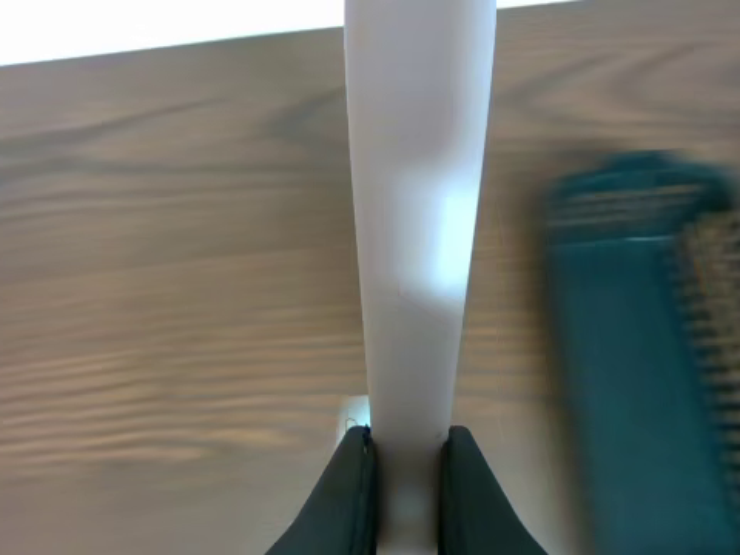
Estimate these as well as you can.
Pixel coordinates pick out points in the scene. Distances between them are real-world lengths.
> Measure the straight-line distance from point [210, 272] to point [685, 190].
~33.6 centimetres
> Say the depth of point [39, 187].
Estimated at 41.7 centimetres.
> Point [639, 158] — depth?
29.7 centimetres or so.
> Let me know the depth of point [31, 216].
Depth: 40.9 centimetres.
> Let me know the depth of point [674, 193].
Around 31.2 centimetres.
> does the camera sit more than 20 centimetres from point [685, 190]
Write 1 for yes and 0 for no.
1
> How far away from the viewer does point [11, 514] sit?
34.0 centimetres from the camera.
